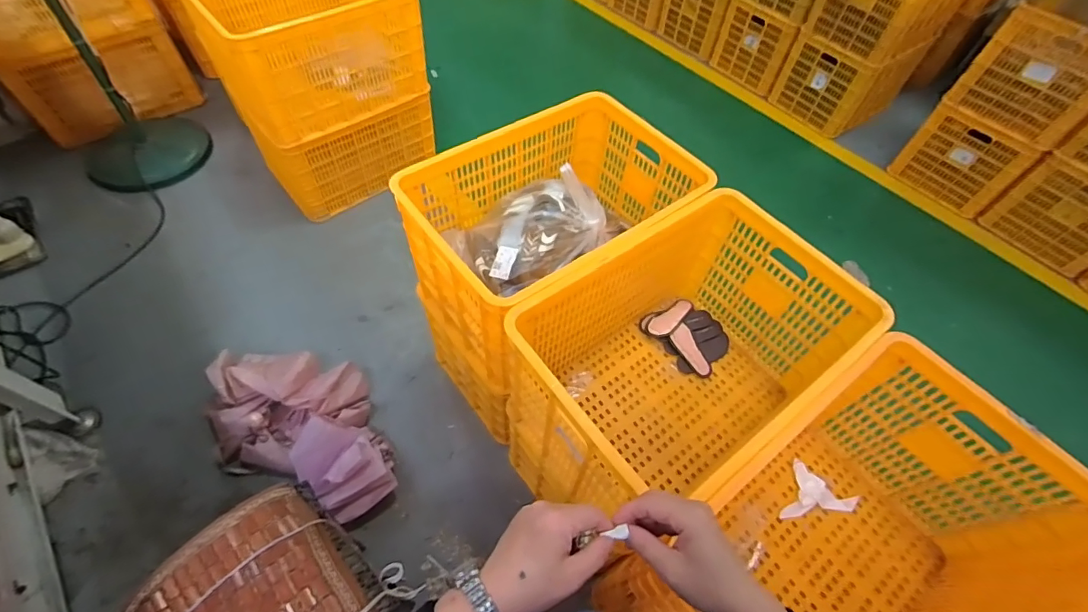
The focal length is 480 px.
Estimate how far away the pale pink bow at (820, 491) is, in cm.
102.4
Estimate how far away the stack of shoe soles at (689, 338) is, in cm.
122.5
